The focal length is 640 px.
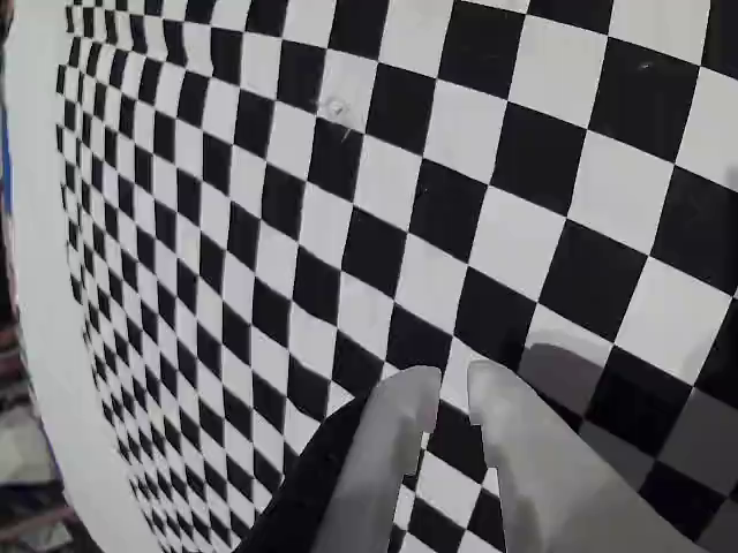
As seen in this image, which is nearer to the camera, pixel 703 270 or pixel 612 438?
pixel 703 270

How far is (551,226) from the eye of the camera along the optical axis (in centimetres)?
13.3

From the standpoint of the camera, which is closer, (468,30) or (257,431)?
(468,30)

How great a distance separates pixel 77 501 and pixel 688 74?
0.776 m

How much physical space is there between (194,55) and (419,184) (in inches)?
4.55

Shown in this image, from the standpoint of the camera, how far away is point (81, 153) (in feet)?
1.026

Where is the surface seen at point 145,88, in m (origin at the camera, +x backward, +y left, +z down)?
(-0.240, 0.116, -0.080)

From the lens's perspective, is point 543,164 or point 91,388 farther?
point 91,388

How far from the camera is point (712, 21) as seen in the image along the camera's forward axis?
9.7 cm

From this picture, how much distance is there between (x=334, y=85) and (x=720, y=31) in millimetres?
105

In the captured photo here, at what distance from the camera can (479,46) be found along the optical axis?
13.4 cm

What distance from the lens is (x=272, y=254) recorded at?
20.2 cm

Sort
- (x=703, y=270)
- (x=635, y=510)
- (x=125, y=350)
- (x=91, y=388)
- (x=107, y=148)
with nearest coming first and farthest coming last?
(x=635, y=510) < (x=703, y=270) < (x=107, y=148) < (x=125, y=350) < (x=91, y=388)

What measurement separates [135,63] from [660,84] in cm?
22.8

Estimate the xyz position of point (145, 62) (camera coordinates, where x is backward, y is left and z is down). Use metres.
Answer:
(-0.238, 0.117, -0.091)

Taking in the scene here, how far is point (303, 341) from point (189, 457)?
0.490ft

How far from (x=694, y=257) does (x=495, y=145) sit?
5.1 centimetres

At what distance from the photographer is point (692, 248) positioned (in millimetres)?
113

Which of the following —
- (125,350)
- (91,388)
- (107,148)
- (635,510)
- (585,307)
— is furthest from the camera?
(91,388)

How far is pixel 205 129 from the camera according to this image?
214 millimetres

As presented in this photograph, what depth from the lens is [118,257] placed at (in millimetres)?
301

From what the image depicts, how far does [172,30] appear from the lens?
8.48 inches

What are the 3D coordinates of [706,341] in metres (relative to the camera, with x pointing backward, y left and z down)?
(-0.115, -0.059, 0.014)
